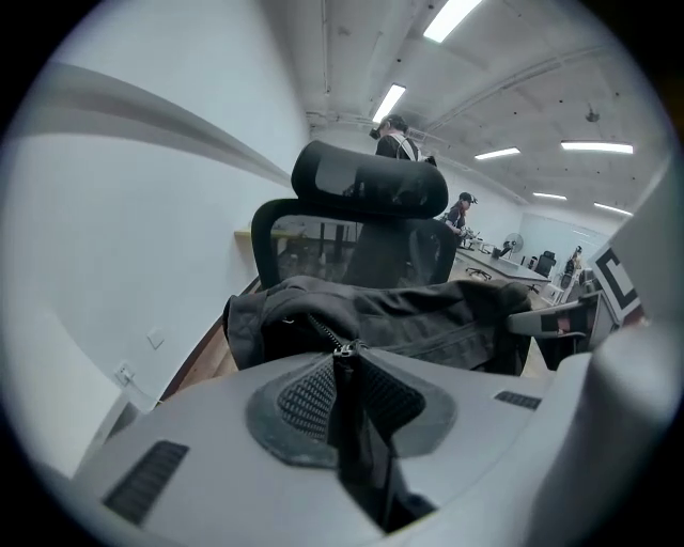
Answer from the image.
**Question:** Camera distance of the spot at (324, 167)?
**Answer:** 0.299 meters

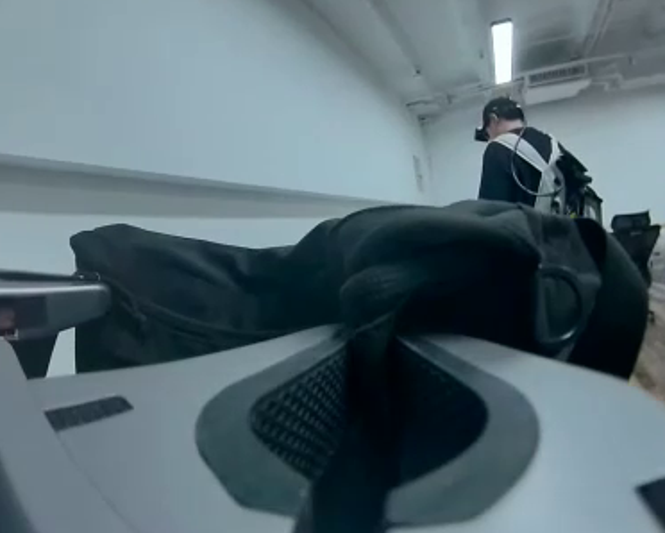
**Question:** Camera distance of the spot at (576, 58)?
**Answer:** 1.974 meters

